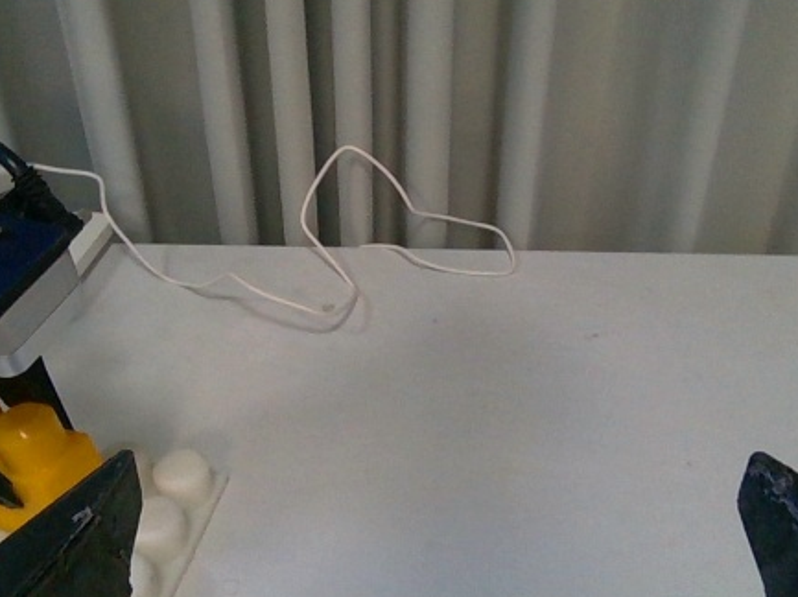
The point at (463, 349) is 0.0 centimetres above the table.
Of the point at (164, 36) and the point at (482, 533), the point at (482, 533) is lower.
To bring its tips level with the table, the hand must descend 20.0 centimetres.
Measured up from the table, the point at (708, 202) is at 3.0 centimetres.
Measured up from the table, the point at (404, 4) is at 18.1 centimetres.
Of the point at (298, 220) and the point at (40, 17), the point at (298, 220) is lower.
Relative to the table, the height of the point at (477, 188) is 3.4 centimetres.
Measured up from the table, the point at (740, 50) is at 14.9 centimetres.
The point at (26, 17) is 17.0 centimetres above the table.
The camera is 27.2 centimetres above the table.
